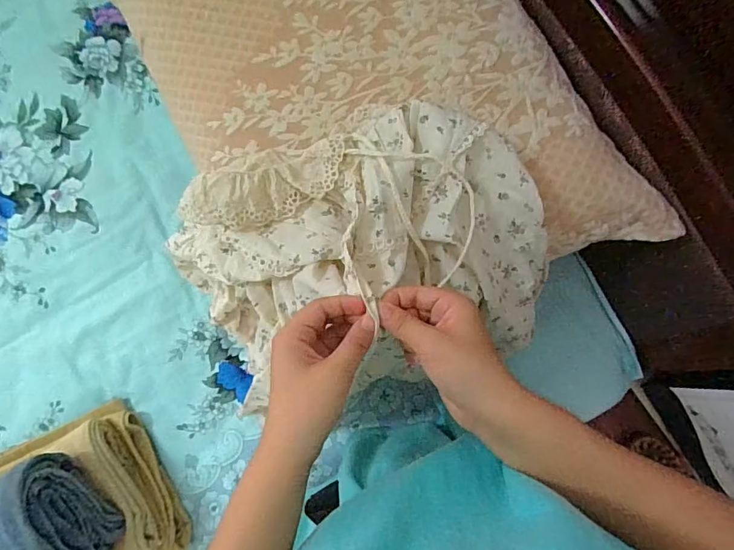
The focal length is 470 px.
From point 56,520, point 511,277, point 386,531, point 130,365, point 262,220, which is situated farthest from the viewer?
point 130,365

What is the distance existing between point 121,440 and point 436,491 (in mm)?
501

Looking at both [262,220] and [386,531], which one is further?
[262,220]

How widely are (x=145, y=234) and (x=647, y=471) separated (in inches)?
26.96

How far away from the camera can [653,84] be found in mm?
491

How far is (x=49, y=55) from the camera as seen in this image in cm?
74.4

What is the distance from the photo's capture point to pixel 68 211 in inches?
28.31

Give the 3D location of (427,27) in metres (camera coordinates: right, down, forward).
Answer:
(0.062, -0.254, 0.480)

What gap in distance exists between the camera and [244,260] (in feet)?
1.377

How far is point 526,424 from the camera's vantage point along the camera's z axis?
0.978 feet

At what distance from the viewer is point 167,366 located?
2.215ft

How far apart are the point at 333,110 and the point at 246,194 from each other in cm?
15.0

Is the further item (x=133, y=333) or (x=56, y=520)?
(x=133, y=333)

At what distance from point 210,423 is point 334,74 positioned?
0.493 m

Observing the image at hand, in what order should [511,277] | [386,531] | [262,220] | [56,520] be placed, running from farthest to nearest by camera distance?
[56,520] → [511,277] → [262,220] → [386,531]

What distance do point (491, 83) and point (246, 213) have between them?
0.273 metres

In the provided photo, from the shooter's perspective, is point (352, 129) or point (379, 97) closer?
point (352, 129)

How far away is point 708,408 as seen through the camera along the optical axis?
0.642 meters

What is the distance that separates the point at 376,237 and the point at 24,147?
0.670m

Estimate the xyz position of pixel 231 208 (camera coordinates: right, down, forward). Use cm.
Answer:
(-11.6, -5.7, 40.0)

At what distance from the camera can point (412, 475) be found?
0.326 m

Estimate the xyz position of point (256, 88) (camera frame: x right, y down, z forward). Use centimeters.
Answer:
(-12.0, -20.4, 51.1)

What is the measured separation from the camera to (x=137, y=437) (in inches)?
25.52
